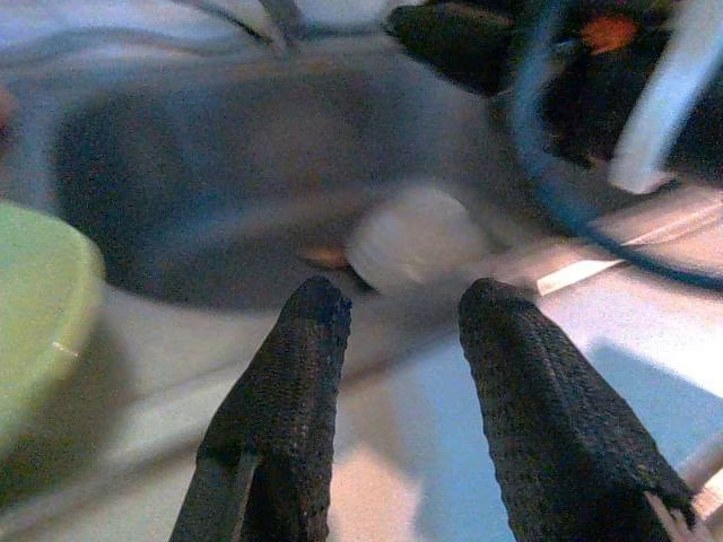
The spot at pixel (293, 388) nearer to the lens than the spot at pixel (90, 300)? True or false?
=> true
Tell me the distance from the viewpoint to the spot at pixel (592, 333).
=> 6.7 in or so.
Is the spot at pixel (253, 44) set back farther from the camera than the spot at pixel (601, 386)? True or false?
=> true
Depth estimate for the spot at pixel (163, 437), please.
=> Approximately 5.1 in.
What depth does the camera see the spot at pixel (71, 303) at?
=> That's 5.0 in.
